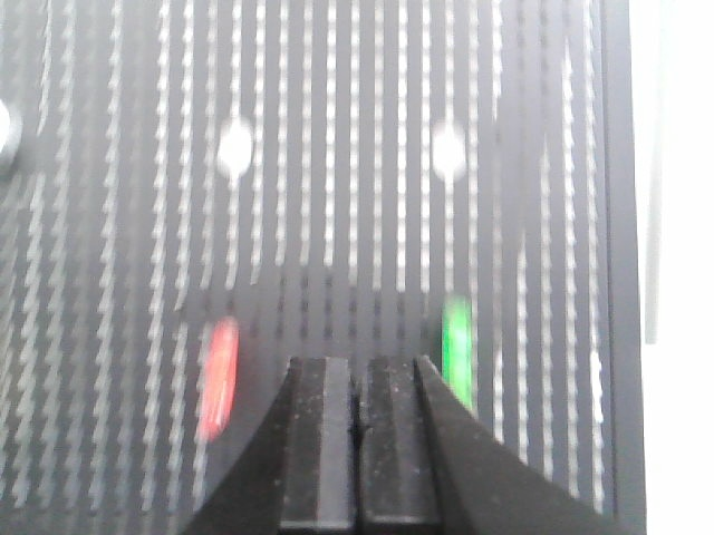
Query: What depth does the camera see the surface at (347, 499) at (meters)? Reply in plain English.
Result: Estimated at 0.072 metres.
Query: Q: distance between the surface at (531, 348) and the surface at (411, 262) (meters)? Reply in plain English.
Result: Straight line: 0.097 metres.
Query: Can you tell me whether the surface at (331, 406) or the surface at (346, 352) is closer to the camera? Reply in plain English.
Result: That's the surface at (331, 406).
Query: What is the distance between the camera and the surface at (531, 348) (meters)? Reply in plain English.
Result: 0.367 metres or so.
Query: How far away does the surface at (411, 262) sit from the point where this was shot (meters)? Reply in plain English.
Result: The depth is 0.369 metres.
Query: distance from camera to the surface at (344, 183) (meters)? Reply in plain English.
Result: 0.371 metres from the camera.
Query: Taking depth into account, what's the distance between the surface at (347, 499) and the surface at (455, 124) (meters)? Reply in plain English.
Result: ~0.334 metres
Query: How far does the surface at (455, 124) lie from the point of view of this shot (meters)? Reply in plain English.
Result: Its depth is about 0.377 metres.
